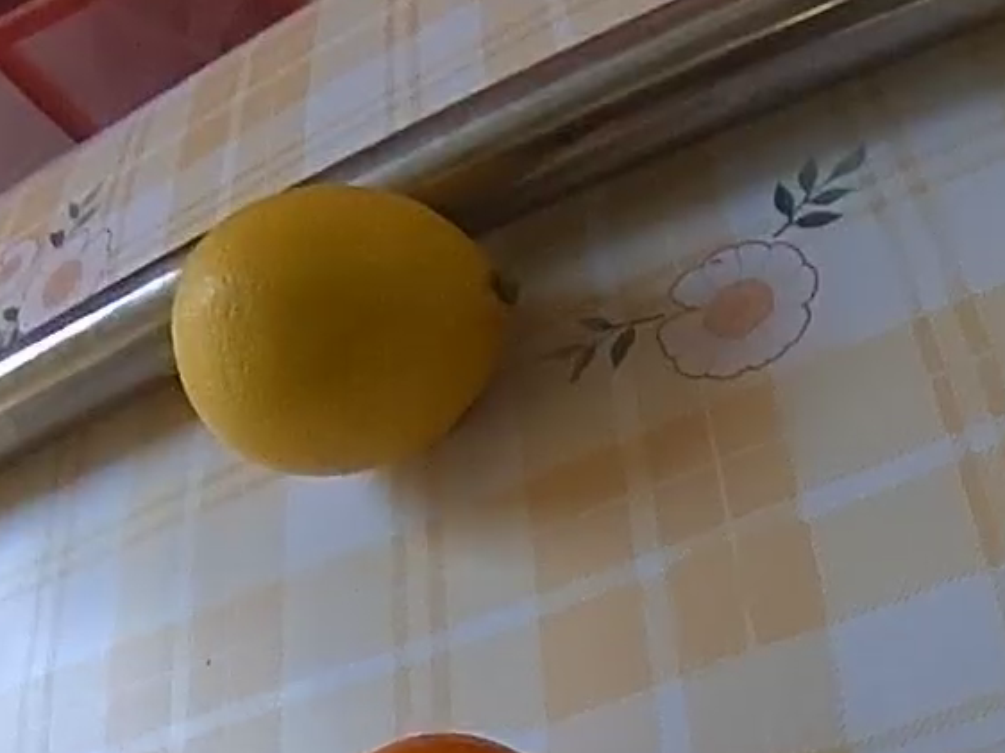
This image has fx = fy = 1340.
Give me the range from the camera to the yellow lemon @ (338, 326).

22.9 cm

From this photo, how wide is the yellow lemon @ (338, 326)?

6.1 cm

